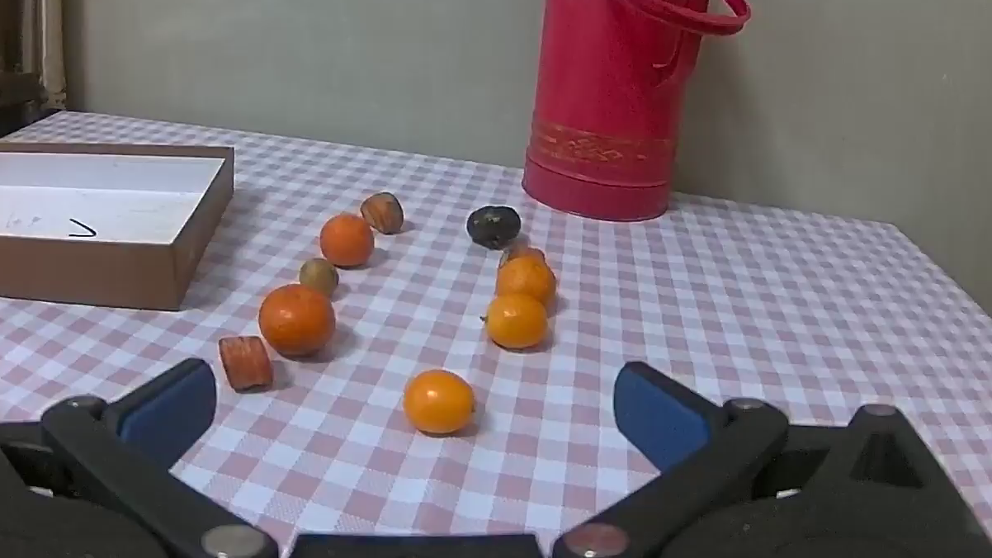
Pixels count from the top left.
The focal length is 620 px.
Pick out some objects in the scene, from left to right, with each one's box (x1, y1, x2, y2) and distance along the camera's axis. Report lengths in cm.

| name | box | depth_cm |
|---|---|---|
| brown nut | [218, 336, 273, 393] | 29.0 |
| orange fruit | [258, 283, 336, 357] | 31.5 |
| brown nut | [299, 258, 339, 297] | 38.1 |
| orange fruit | [319, 213, 375, 268] | 42.5 |
| brown nut | [360, 192, 404, 235] | 48.6 |
| orange fruit | [403, 369, 475, 435] | 27.1 |
| small green fruit | [466, 206, 522, 249] | 47.2 |
| orange fruit | [486, 293, 547, 349] | 34.2 |
| orange fruit | [496, 256, 557, 305] | 37.8 |

